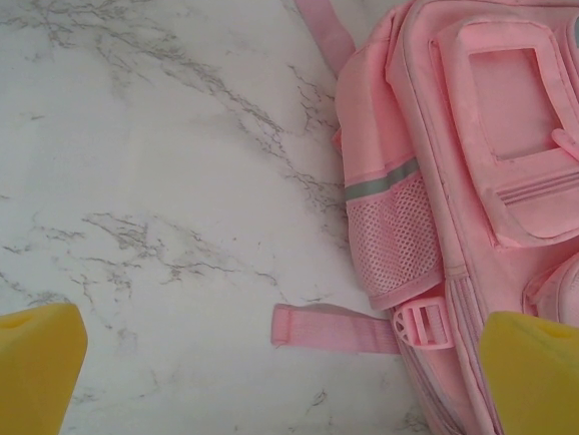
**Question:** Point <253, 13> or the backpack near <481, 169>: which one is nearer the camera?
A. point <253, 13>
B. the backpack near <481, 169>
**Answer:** B. the backpack near <481, 169>

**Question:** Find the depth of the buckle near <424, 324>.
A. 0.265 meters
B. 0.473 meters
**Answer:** A. 0.265 meters

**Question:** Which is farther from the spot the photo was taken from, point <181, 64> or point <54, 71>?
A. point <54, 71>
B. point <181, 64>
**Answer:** B. point <181, 64>

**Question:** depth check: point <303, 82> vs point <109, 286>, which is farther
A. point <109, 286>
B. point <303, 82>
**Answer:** B. point <303, 82>

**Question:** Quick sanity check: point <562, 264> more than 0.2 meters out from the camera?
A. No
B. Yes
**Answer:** B. Yes

